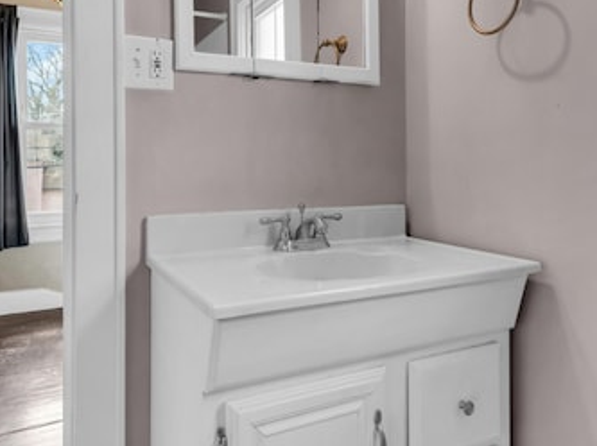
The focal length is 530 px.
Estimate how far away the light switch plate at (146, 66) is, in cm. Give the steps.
Opposite edges: (149, 36), (149, 90)
Physical span ≈ 13.0 cm
Span in the image = 90 − 36 = 54 px
Depth = focal length × physical span / span in the image = 530 × 13.0 / 54 = 127.6 cm
